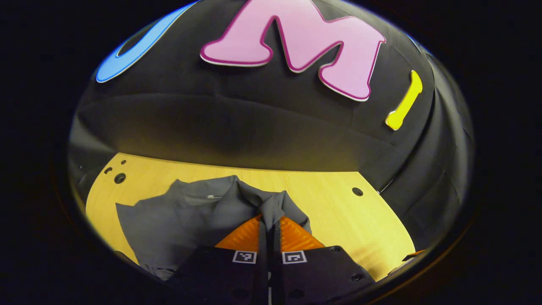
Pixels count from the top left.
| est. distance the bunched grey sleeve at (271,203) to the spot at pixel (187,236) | 8 inches |
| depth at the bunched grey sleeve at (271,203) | 6 inches |
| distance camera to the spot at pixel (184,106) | 8 inches |
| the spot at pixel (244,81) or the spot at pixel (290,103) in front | The spot at pixel (244,81) |
